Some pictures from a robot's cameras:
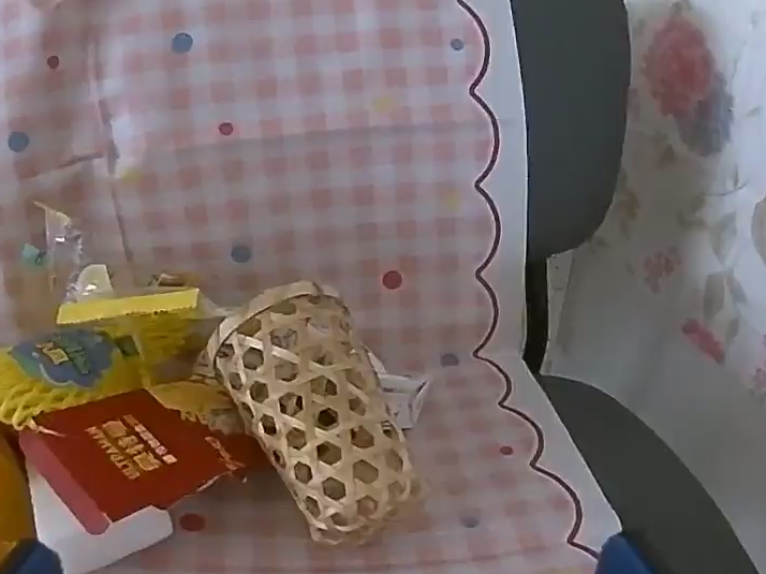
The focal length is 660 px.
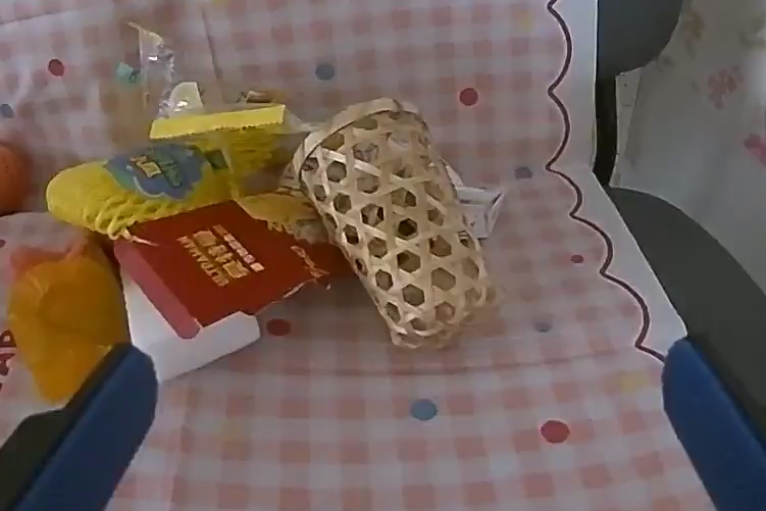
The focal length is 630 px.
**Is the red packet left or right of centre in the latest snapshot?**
Left

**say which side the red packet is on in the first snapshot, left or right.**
Left

